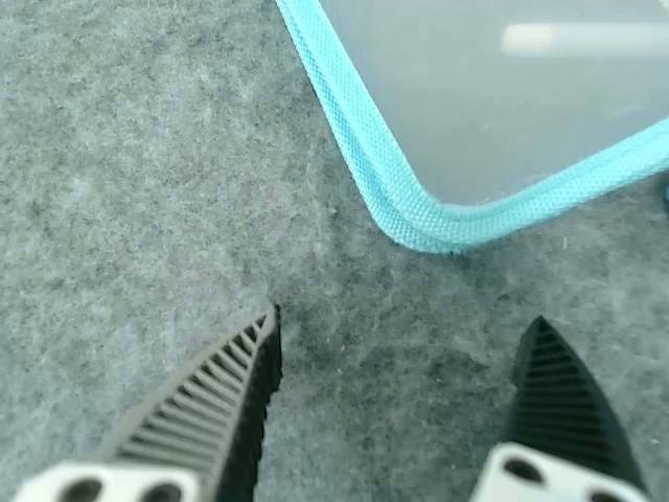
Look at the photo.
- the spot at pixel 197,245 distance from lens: 15.3 cm
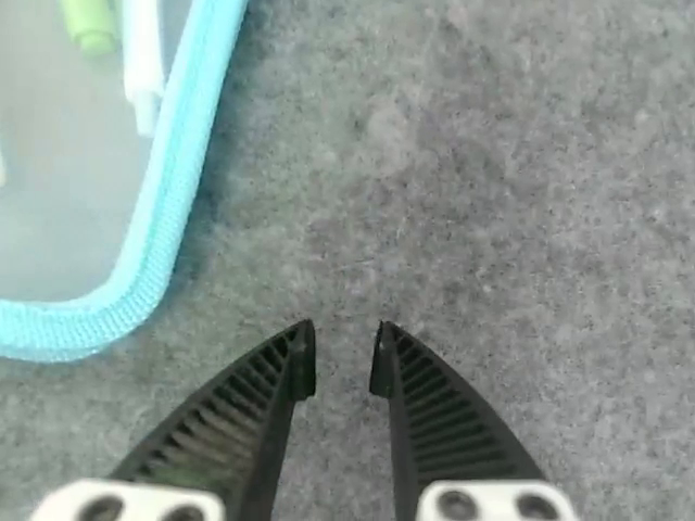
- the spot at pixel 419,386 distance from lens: 10.5 cm
